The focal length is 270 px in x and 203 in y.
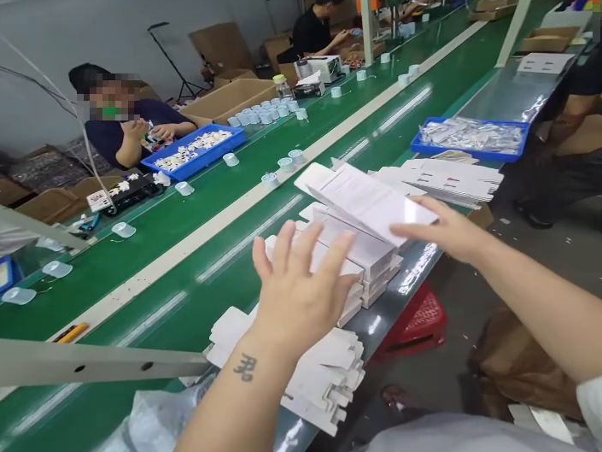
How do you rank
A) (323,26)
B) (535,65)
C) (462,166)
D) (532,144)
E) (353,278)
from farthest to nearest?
(323,26), (532,144), (535,65), (462,166), (353,278)

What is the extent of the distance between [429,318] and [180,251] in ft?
2.71

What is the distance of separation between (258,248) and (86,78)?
1263mm

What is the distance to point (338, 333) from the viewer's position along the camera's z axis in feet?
1.94

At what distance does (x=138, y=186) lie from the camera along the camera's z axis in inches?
44.53

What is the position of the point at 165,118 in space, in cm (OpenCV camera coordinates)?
(-74.4, -77.8, 138.0)

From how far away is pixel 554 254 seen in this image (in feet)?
4.95

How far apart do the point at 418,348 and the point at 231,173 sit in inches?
48.69

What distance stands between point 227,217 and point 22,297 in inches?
29.76

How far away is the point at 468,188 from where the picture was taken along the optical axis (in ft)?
2.41

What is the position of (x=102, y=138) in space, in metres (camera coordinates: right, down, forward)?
(-0.907, -0.531, 1.156)

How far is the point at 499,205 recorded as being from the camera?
167.0 cm

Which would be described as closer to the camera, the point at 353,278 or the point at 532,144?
the point at 353,278

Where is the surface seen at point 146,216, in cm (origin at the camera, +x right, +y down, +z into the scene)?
(-61.1, -5.1, 104.9)

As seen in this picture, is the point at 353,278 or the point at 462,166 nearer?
the point at 353,278

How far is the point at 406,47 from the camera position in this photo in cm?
197.7

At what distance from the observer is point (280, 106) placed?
1359 millimetres

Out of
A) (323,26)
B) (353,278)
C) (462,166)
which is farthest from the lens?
(323,26)

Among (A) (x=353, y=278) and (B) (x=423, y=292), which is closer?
(A) (x=353, y=278)

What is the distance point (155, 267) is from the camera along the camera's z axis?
867 millimetres

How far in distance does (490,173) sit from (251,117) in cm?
117.4

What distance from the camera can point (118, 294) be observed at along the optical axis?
83.5 centimetres

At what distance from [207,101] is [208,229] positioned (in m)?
1.33
